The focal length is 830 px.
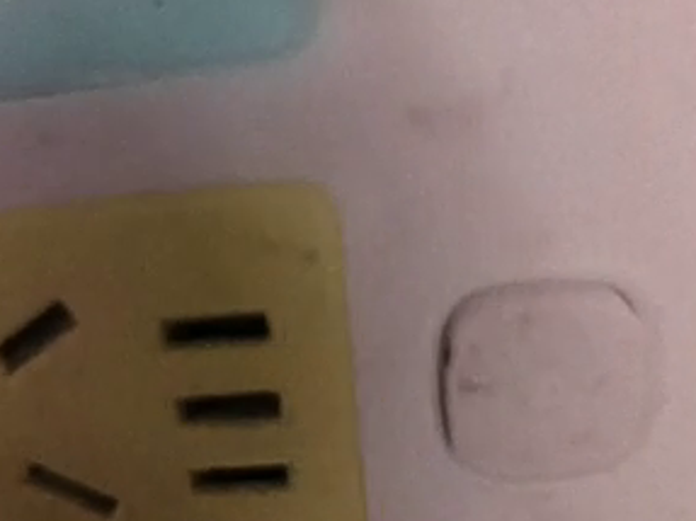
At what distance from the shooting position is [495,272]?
5.6cm

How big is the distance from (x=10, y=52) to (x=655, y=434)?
0.179ft

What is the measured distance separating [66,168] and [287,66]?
0.054 feet

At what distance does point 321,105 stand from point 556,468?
0.106ft

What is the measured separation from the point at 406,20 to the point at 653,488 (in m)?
0.040

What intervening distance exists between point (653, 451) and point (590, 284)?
15 millimetres

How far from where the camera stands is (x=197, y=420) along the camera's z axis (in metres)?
0.059

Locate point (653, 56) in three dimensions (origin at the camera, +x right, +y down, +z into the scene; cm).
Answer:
(2.0, -1.4, 5.1)

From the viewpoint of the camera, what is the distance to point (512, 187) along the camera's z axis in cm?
5.4

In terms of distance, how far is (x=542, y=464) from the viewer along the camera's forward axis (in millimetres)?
60

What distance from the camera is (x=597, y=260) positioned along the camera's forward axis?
56 millimetres

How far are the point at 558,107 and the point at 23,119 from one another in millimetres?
36

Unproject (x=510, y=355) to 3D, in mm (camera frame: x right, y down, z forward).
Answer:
(12, 7, 58)

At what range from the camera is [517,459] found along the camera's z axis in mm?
60

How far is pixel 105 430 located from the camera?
2.35 inches

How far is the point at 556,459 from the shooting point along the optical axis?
60 mm

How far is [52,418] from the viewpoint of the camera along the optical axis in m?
0.060

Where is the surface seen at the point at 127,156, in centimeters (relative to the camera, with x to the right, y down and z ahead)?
(-1.5, -0.7, 5.4)
